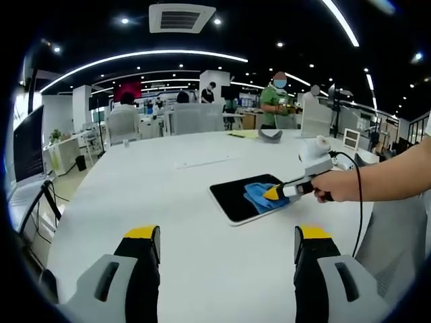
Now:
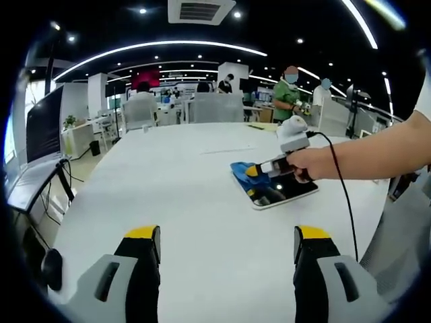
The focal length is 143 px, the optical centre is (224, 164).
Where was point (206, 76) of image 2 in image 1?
[188, 85]
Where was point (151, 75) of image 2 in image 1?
[133, 86]
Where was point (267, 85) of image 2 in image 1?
[249, 91]
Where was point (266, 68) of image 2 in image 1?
[247, 74]
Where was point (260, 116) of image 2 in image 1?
[242, 122]
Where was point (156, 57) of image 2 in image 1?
[138, 68]
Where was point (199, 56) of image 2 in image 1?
[181, 65]
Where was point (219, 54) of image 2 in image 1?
[200, 62]
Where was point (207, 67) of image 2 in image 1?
[188, 76]
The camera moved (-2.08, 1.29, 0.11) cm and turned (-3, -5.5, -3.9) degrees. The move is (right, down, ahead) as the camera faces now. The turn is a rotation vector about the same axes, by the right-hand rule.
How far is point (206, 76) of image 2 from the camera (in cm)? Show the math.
In image 1: (188, 85)
Lens distortion: too large to triangulate
Depth ≈ 585.1 cm
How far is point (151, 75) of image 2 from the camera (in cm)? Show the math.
In image 1: (133, 86)
Lens distortion: too large to triangulate
Depth ≈ 212.3 cm
